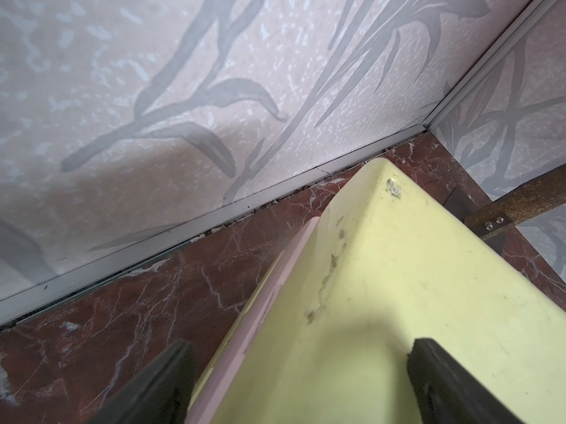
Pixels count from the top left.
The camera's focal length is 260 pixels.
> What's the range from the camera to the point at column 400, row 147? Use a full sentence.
The point at column 400, row 147 sits 0.561 metres from the camera.
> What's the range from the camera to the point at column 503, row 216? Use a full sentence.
The point at column 503, row 216 sits 0.426 metres from the camera.
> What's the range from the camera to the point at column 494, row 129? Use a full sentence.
The point at column 494, row 129 sits 0.583 metres from the camera.
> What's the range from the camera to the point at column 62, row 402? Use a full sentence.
The point at column 62, row 402 sits 0.234 metres from the camera.
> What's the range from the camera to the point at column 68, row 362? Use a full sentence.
The point at column 68, row 362 sits 0.247 metres from the camera.
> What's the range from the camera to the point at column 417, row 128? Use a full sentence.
The point at column 417, row 128 sits 0.658 metres from the camera.
